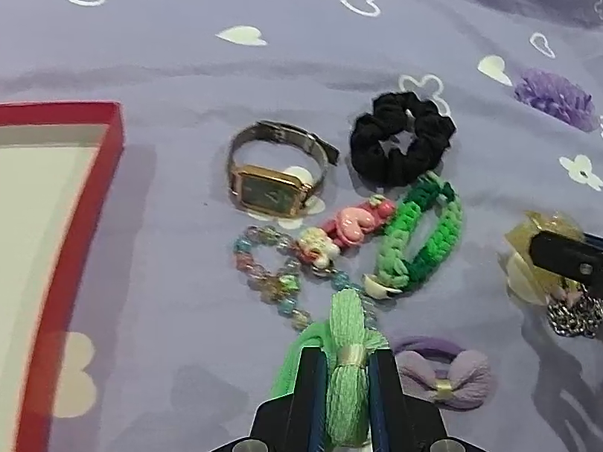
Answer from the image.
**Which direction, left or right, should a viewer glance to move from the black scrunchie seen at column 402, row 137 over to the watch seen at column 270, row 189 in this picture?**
left

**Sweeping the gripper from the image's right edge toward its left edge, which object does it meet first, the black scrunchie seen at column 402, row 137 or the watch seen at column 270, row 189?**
the black scrunchie

